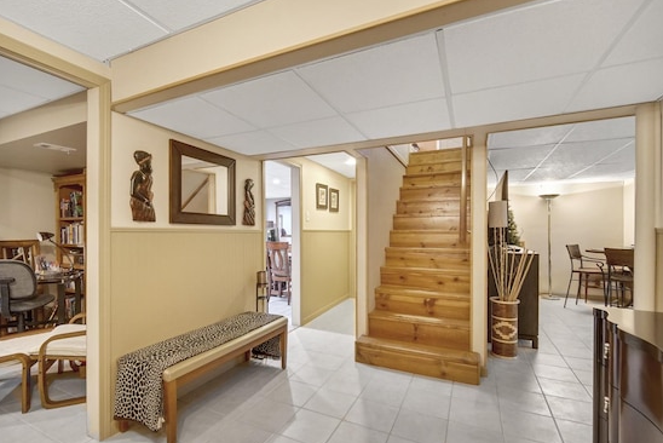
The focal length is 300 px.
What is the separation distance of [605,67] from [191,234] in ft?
9.41

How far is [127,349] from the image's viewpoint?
198 centimetres

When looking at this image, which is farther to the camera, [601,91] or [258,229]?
[258,229]

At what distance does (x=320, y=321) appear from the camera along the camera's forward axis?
4.35 metres

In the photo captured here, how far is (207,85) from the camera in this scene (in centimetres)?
165

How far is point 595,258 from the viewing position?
5786 mm

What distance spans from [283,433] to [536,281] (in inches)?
126

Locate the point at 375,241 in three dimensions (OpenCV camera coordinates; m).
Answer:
(0.52, 0.25, 3.59)

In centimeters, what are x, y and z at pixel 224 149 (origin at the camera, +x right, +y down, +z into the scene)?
(-106, -70, 294)

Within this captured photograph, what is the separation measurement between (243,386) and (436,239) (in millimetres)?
2837

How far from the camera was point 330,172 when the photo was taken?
203 inches

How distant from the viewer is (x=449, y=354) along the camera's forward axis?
2710 millimetres

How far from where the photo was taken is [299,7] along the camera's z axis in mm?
1355

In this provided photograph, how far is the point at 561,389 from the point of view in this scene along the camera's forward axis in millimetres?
2504

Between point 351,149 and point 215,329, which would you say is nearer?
point 215,329

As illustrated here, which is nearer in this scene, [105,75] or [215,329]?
[105,75]

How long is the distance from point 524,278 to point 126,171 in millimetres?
3987

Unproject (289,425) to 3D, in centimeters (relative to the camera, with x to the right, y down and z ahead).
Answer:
(-29, 140, 197)

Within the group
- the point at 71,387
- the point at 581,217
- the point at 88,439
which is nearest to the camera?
the point at 88,439

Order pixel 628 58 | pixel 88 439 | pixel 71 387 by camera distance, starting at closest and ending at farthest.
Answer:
pixel 628 58
pixel 88 439
pixel 71 387

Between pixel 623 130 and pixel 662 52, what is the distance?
66.7 inches

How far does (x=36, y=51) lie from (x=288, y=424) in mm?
2648

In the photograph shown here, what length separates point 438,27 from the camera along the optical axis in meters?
1.21
